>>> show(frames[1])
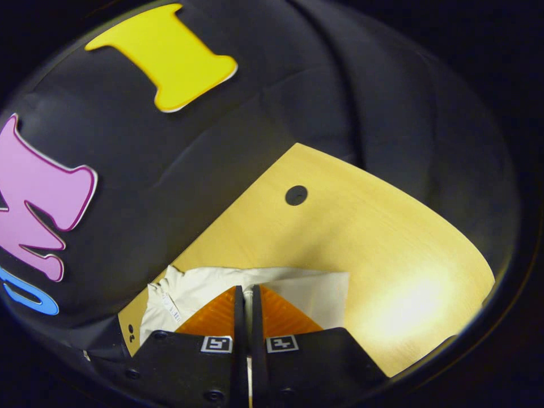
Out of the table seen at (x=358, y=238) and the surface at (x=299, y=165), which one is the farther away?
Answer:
surface at (x=299, y=165)
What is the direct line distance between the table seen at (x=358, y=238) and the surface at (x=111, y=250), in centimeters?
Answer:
53.3
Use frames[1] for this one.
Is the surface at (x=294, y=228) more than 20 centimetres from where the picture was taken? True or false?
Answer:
True.
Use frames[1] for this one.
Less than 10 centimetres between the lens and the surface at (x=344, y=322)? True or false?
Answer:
False.
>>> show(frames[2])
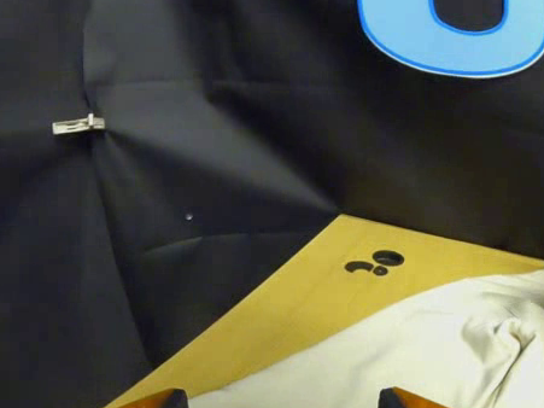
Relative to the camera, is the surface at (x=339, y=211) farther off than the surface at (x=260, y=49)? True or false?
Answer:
True.
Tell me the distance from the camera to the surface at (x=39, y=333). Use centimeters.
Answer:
56.7
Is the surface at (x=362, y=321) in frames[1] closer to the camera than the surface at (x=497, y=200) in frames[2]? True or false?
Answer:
True.
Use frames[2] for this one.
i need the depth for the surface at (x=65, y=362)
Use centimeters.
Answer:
60.1
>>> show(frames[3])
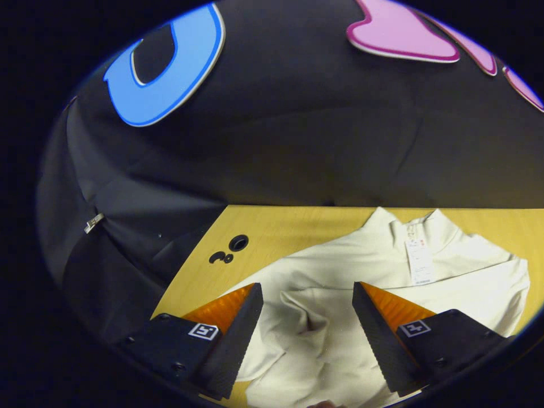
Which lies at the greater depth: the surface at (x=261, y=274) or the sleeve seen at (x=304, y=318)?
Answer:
surface at (x=261, y=274)
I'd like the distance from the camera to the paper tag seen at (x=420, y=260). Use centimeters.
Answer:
20.7
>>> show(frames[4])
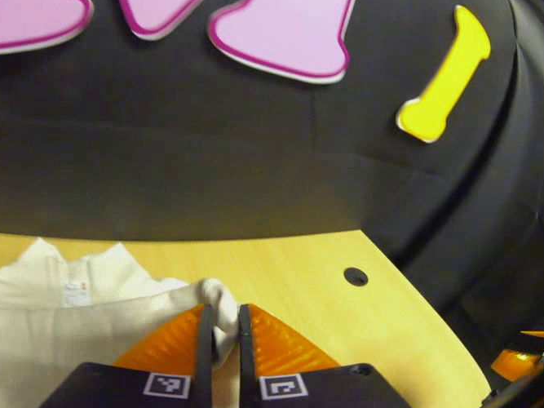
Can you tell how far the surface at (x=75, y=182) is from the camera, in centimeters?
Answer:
20.9
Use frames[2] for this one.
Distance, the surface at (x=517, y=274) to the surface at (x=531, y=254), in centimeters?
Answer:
7.2
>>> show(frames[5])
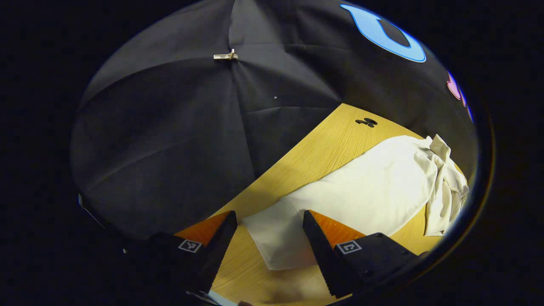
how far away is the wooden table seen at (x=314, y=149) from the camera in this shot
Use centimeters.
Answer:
26.4
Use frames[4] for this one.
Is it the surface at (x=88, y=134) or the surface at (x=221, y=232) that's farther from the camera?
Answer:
surface at (x=221, y=232)
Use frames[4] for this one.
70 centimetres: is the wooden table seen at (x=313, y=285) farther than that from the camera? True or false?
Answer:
False.
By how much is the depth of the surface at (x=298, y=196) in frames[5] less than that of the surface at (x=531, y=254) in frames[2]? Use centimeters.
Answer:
39.5
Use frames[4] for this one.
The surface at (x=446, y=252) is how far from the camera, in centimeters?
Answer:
61.0
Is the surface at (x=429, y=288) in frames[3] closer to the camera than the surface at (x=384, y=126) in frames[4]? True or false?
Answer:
True.
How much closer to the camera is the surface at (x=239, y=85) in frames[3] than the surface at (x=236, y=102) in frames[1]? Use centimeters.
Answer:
12.7
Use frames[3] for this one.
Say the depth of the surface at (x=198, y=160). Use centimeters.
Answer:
34.5
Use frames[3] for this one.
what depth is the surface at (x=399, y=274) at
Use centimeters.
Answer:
21.5
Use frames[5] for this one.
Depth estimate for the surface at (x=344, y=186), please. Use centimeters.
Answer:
18.0
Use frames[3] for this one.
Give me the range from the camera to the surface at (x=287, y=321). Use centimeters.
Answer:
23.1
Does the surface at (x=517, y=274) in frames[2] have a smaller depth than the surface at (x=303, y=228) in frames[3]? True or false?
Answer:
False.
